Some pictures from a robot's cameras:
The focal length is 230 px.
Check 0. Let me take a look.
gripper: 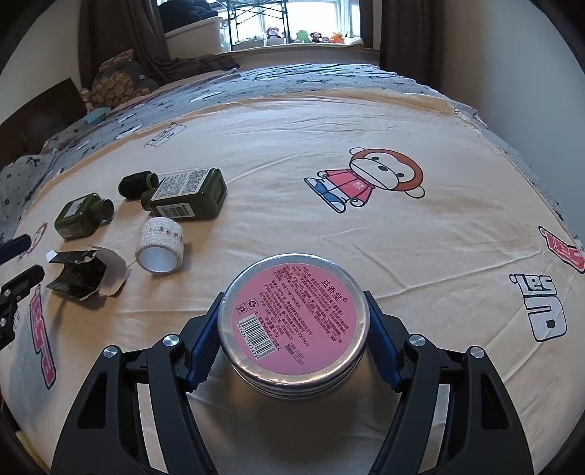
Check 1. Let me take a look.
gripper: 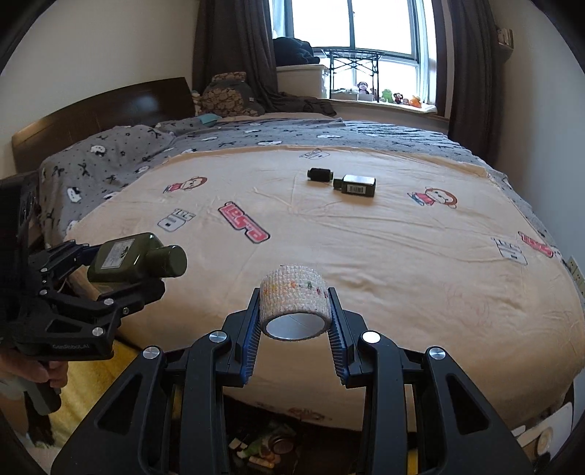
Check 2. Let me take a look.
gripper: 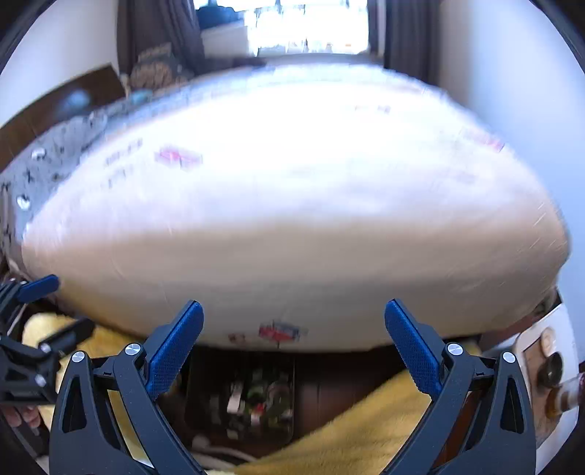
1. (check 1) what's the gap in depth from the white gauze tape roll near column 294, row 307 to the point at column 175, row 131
1.013 m
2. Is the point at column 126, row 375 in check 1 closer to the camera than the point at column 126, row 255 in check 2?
Yes
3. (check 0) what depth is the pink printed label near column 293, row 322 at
0.087 m
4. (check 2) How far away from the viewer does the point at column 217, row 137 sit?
0.352 m
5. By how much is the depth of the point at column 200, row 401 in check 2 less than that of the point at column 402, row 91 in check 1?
1.394 m
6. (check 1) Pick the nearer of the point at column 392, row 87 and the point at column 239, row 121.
The point at column 239, row 121
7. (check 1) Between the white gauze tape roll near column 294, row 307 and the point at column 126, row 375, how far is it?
0.070 m
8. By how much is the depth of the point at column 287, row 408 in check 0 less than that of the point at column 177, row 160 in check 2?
0.227 m
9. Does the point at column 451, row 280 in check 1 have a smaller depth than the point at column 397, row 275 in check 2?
No
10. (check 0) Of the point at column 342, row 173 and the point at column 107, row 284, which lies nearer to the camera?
The point at column 107, row 284
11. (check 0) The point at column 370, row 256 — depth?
0.138 m
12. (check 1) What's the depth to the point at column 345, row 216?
0.351 m
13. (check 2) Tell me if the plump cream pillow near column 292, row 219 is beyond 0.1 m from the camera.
Yes
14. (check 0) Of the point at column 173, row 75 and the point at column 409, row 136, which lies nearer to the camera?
The point at column 409, row 136
